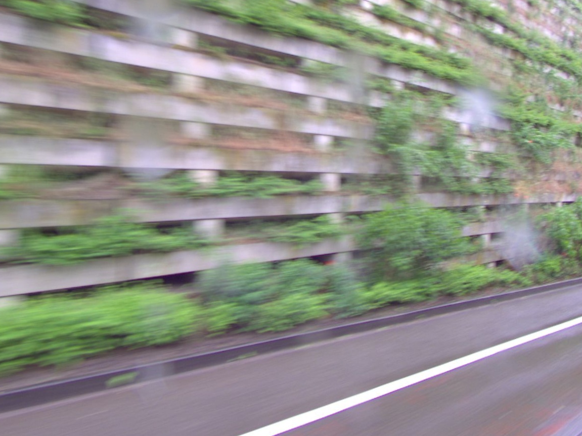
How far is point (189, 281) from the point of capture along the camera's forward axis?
611 centimetres

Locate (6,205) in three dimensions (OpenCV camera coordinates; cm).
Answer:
(-263, -11, 455)

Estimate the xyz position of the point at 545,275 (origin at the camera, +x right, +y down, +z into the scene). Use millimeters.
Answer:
(4970, 1081, 10003)

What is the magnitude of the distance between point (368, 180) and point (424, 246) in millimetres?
1470

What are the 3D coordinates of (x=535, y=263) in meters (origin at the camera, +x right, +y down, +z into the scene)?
(5.04, 0.91, 10.55)

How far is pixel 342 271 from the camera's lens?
6.68 meters

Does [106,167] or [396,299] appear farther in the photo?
[396,299]

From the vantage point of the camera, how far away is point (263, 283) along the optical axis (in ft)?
17.7

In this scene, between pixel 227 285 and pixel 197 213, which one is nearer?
pixel 227 285

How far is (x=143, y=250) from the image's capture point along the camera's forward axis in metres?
5.35

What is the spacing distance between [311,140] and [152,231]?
132 inches

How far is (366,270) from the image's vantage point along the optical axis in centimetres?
783

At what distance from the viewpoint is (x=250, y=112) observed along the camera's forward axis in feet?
22.4

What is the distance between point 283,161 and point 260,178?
25.6 inches

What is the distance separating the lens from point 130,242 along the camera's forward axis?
520 centimetres

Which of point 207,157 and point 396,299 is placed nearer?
point 207,157

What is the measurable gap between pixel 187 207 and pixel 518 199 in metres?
9.28

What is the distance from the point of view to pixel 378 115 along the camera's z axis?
29.4ft

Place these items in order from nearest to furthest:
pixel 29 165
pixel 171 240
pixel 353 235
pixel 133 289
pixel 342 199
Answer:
pixel 29 165 < pixel 133 289 < pixel 171 240 < pixel 353 235 < pixel 342 199

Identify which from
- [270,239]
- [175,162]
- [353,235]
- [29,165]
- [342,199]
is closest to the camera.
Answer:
[29,165]

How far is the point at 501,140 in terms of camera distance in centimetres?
1214

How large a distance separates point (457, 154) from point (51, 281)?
8.04 meters

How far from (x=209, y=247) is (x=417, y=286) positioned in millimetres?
3377
